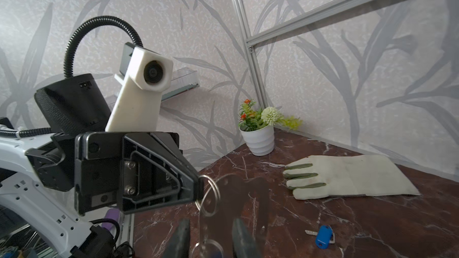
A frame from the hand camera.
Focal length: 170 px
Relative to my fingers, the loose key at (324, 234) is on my right.
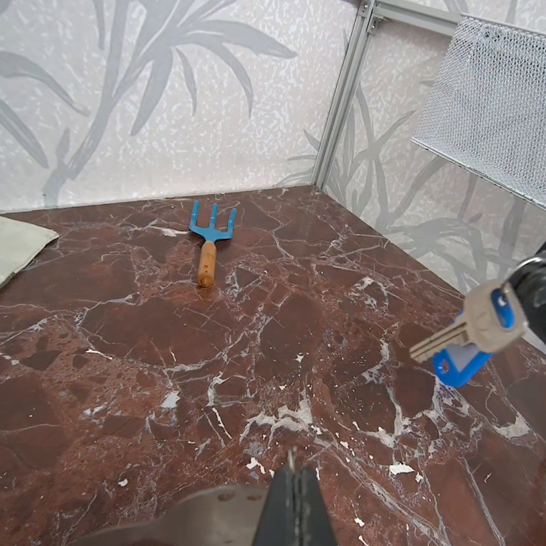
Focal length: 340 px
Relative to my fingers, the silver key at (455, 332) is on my right.
